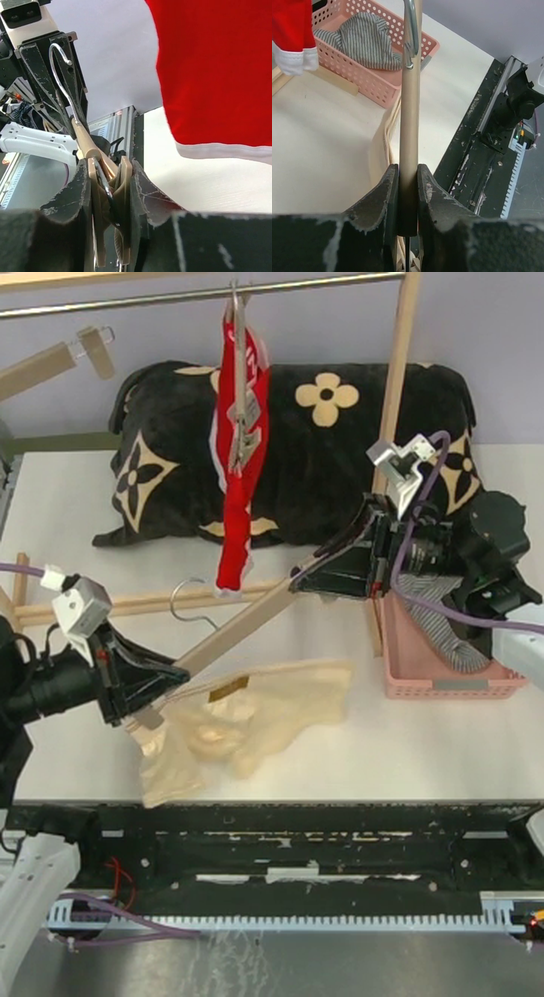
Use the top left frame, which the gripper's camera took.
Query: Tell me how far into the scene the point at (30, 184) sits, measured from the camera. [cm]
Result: 82.5cm.
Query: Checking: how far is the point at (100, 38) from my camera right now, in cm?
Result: 70.5cm.
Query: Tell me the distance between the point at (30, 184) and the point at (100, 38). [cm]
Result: 53.5cm.
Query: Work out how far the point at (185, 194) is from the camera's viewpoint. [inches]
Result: 20.7in.
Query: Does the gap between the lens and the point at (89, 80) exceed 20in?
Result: Yes.
